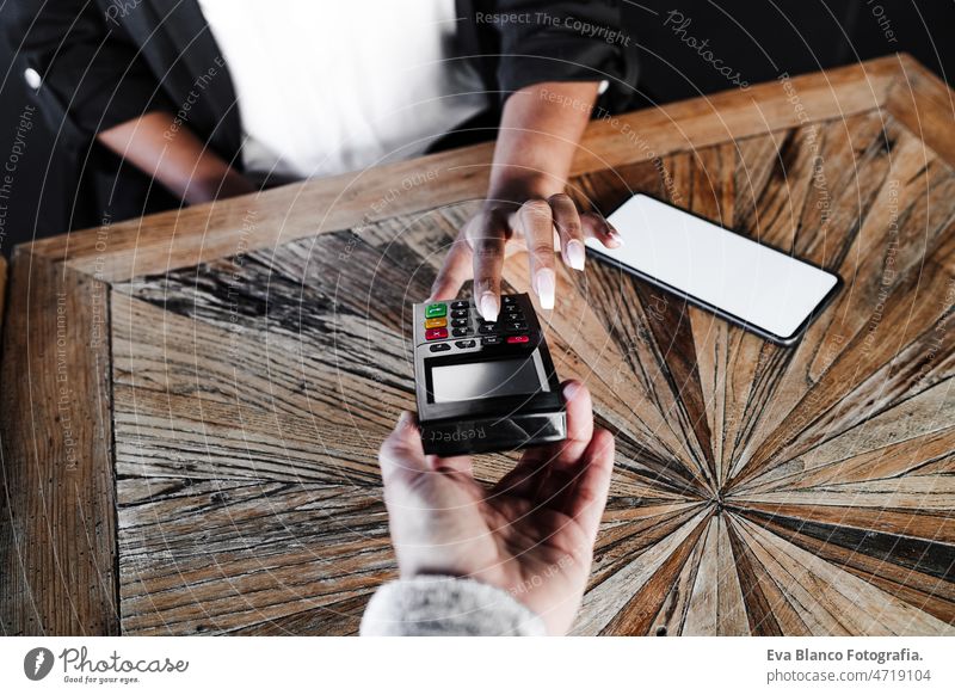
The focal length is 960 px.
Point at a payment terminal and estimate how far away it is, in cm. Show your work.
Pixel: (484, 379)
Opposite edges: (433, 302), (529, 446)
Apparent span = √((529 − 433)² + (446 − 302)²) = 173 px
Physical span ≈ 9.7 cm
Depth = focal length × physical span ÷ apparent span = 960 × 9.7 ÷ 173 = 53.8 cm
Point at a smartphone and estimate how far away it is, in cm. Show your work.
Pixel: (718, 268)
Opposite edges: (608, 220), (820, 311)
Apparent span = √((820 − 608)² + (311 − 220)²) = 231 px
Physical span ≈ 14.9 cm
Depth = focal length × physical span ÷ apparent span = 960 × 14.9 ÷ 231 = 61.9 cm
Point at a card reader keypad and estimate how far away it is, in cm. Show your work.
Pixel: (474, 325)
Opposite edges: (421, 326), (528, 324)
Apparent span = √((528 − 421)² + (326 − 324)²) = 107 px
Physical span ≈ 6.4 cm
Depth = focal length × physical span ÷ apparent span = 960 × 6.4 ÷ 107 = 57.4 cm
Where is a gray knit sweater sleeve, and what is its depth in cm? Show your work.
Pixel: (447, 609)
Opposite edges: (368, 607), (542, 621)
Apparent span = √((542 − 368)² + (621 − 607)²) = 175 px
Physical span ≈ 9.1 cm
Depth = focal length × physical span ÷ apparent span = 960 × 9.1 ÷ 175 = 49.9 cm
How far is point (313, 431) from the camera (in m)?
0.562
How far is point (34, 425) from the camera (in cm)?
57.8
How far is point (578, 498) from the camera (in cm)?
52.8
